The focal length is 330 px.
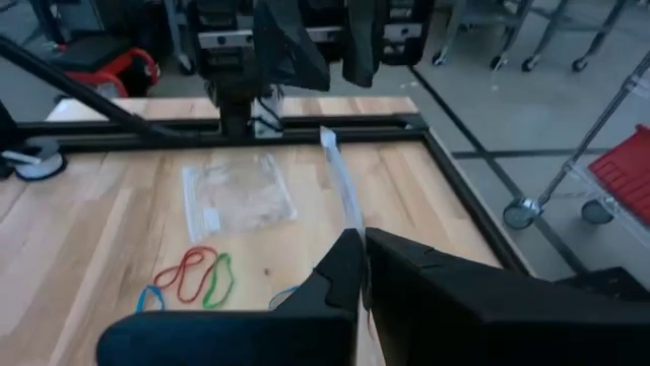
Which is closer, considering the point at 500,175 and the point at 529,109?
the point at 500,175

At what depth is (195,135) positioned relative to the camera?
23.00 inches

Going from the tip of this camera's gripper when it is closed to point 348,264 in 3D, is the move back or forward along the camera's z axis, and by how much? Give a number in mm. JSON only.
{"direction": "back", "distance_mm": 33}

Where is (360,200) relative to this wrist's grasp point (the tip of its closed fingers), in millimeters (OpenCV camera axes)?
(45, 6, 420)

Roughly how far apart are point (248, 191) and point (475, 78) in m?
2.874

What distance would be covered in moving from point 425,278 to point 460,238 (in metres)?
0.468

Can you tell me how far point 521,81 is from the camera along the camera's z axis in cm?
287.8

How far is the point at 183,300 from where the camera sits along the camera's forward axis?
381mm

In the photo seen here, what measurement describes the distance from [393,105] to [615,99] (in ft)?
2.787

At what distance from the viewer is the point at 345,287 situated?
6.5 centimetres

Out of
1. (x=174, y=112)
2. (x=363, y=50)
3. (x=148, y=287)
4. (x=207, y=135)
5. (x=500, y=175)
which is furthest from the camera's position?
(x=500, y=175)

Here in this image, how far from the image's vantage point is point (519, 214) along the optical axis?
1450 mm

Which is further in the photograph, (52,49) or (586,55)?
(586,55)

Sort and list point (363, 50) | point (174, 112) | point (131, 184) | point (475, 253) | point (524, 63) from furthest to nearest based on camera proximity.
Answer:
point (524, 63) → point (174, 112) → point (131, 184) → point (475, 253) → point (363, 50)

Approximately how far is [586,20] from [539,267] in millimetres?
3034

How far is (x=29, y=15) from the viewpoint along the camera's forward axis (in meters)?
2.700

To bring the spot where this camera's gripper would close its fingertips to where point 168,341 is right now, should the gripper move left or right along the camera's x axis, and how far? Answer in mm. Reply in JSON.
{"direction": "left", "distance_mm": 27}

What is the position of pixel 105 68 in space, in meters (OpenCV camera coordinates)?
(-1.095, -0.580, 1.615)

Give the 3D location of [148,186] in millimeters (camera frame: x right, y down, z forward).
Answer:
(-277, 2, 513)

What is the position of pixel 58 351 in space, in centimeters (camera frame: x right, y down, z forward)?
(-27.2, 16.8, 33.1)

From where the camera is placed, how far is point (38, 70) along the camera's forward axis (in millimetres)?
457

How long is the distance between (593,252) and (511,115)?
1265 millimetres

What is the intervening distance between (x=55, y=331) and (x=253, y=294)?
20.6cm

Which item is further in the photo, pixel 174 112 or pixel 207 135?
pixel 174 112

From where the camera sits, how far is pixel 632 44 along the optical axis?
372.4 centimetres

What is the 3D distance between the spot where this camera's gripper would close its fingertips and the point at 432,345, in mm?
57

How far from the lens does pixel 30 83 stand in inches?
79.70
